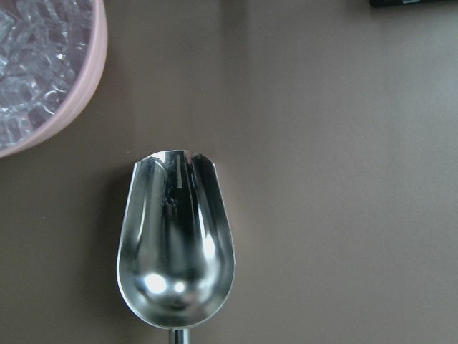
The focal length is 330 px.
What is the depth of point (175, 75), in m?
0.31
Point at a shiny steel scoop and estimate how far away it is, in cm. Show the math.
Pixel: (177, 258)
Endpoints: (119, 246), (232, 246)
Size in the image = 232 − 119 = 113 px
Real size ≈ 9.5 cm
Depth = focal length × real size ÷ size in the image = 330 × 9.5 ÷ 113 = 27.7 cm
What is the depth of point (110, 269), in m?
0.31
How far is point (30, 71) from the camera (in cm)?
25.0
